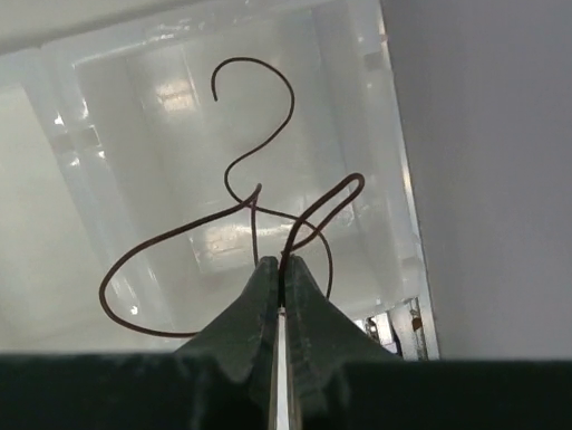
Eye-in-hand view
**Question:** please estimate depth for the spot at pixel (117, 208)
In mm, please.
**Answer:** 194 millimeters.

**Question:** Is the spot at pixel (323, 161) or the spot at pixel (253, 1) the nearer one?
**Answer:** The spot at pixel (253, 1).

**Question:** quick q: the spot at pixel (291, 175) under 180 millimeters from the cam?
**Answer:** Nope.

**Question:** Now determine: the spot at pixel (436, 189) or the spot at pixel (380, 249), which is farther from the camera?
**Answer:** The spot at pixel (436, 189).

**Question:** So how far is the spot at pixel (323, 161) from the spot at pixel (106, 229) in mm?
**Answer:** 125 millimeters.

